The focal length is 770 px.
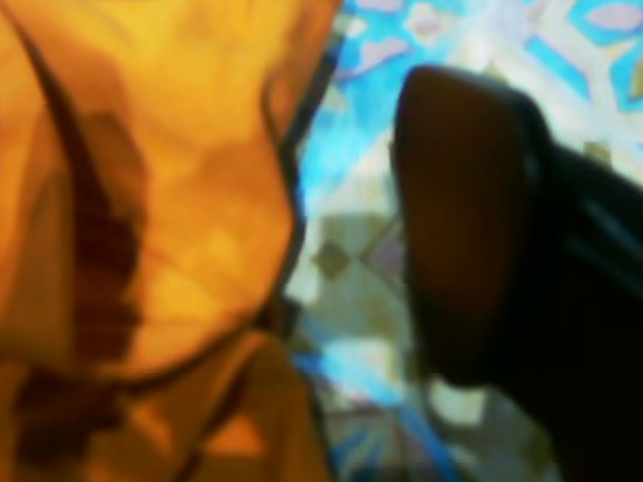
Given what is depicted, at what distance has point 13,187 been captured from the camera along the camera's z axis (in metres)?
0.16

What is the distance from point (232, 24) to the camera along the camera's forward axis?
0.17 metres

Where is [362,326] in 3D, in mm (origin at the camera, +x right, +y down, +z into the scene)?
(9, 21, 200)

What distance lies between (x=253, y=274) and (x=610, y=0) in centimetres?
13.6

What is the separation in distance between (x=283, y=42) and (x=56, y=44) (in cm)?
5.3

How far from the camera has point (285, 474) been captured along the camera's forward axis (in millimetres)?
174

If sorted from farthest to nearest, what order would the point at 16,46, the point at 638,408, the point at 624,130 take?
the point at 624,130, the point at 16,46, the point at 638,408

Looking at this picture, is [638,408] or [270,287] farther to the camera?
[270,287]

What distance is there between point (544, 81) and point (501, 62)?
13mm

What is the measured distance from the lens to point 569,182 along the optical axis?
83 mm

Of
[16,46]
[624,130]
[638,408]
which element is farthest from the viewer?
[624,130]

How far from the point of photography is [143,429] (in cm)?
17.1

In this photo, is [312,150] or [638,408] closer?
[638,408]

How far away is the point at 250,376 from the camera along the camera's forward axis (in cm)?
17.5

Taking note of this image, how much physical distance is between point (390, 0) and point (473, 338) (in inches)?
5.70

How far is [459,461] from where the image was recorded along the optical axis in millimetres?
200

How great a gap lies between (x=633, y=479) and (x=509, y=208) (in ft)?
0.09

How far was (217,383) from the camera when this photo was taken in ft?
0.57

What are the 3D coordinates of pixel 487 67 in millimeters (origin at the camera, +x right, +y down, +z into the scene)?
(44, -48, 219)

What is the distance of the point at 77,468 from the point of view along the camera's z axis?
17.1 centimetres

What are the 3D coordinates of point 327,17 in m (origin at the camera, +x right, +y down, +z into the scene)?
(0.001, -0.052, 0.176)

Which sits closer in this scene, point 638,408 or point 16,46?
point 638,408

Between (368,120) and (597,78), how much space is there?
6.7 cm
